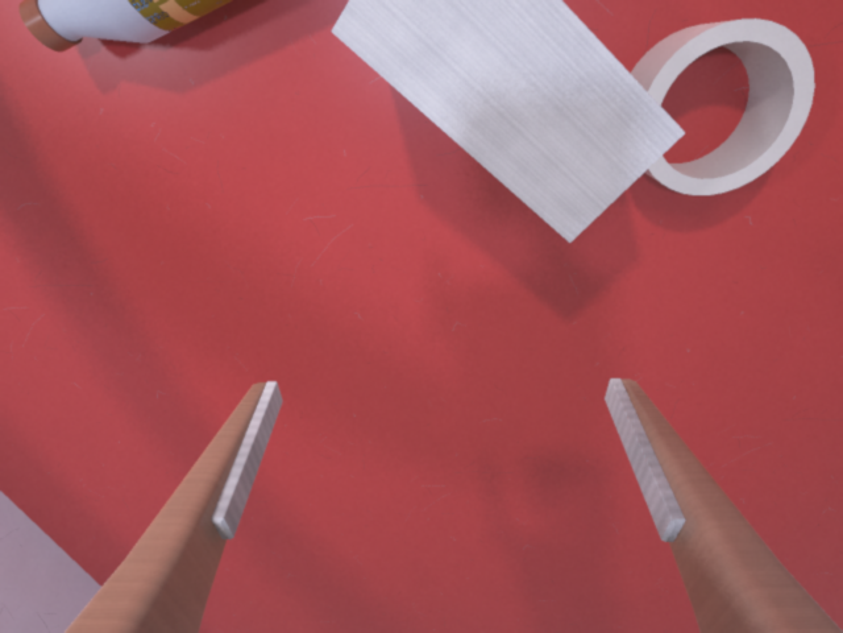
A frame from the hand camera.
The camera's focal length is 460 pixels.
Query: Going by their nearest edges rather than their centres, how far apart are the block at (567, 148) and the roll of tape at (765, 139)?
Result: 0.007 m
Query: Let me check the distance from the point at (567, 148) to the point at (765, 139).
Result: 0.169 m
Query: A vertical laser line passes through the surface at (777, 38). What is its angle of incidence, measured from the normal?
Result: 0°
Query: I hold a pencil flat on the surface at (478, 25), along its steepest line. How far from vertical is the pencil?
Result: 90°
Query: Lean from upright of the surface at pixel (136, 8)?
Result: 49°
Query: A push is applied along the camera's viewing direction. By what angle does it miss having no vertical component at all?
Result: 60°
